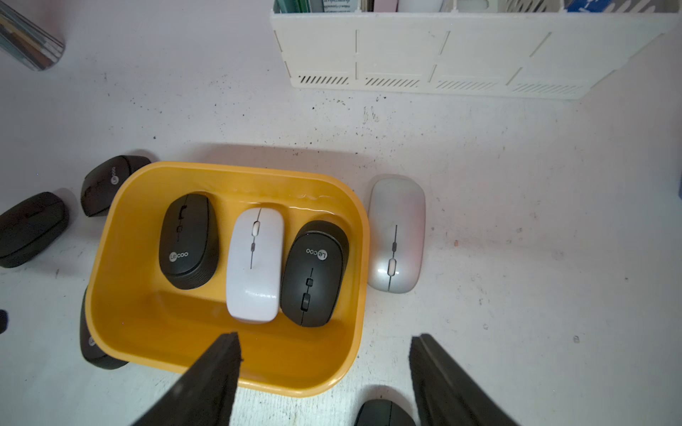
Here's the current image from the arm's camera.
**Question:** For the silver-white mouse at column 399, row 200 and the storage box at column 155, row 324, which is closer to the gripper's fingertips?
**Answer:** the silver-white mouse

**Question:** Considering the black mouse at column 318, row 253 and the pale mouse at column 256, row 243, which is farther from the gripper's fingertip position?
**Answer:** the pale mouse

